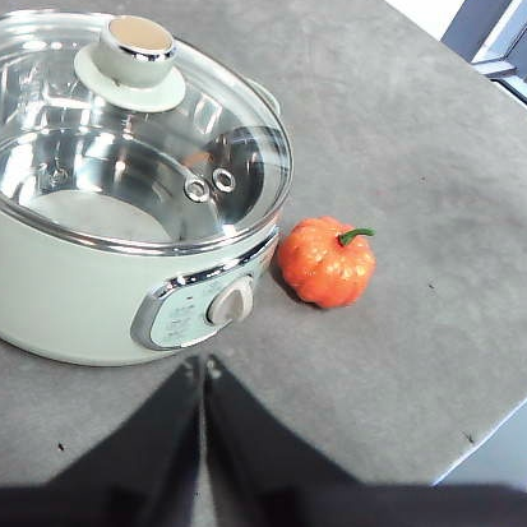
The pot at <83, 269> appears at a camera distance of 31 centimeters.
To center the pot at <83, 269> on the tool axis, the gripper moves 6 centimeters to the left and 4 centimeters down.
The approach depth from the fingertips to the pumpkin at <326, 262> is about 33 centimeters.
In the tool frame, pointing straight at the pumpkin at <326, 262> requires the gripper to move down.
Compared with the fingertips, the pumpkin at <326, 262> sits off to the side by 10 centimeters to the right.
